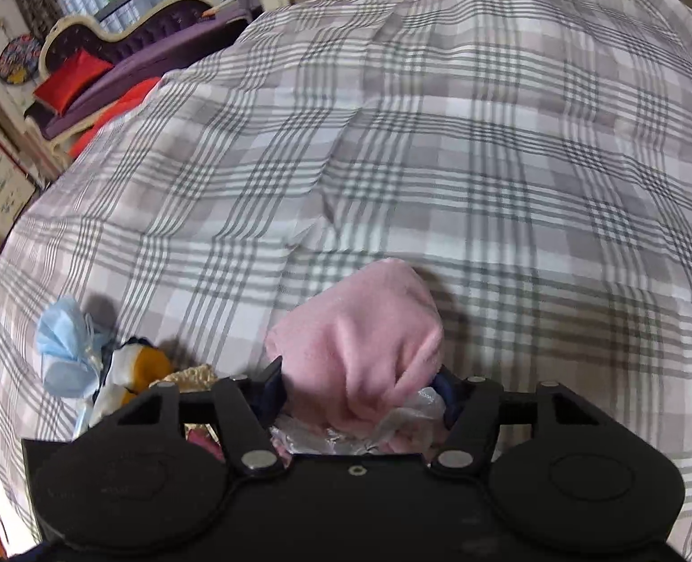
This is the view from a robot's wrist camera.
Q: How far back from the lens is the surface at 238,496, in cm?
A: 4.6 centimetres.
Q: Is the surface at 437,133 or is the surface at 326,512 the farther one from the camera?
A: The surface at 437,133.
Q: I'm wondering how far the surface at 123,453 is from the surface at 566,374. Use cm.
A: 18.7 centimetres.
Q: The surface at 559,165 or the surface at 94,198, which one's closer?
A: The surface at 559,165.
Q: Now find how far the surface at 238,496 is from the surface at 326,512. Use cm.
A: 1.6 centimetres.
Q: How far is the surface at 123,453 from me, looking through this camera, in cm?
A: 5.0 centimetres.
Q: Check whether the distance from the camera to the surface at 566,374 is below 30 centimetres. (Y/N)
A: Y.
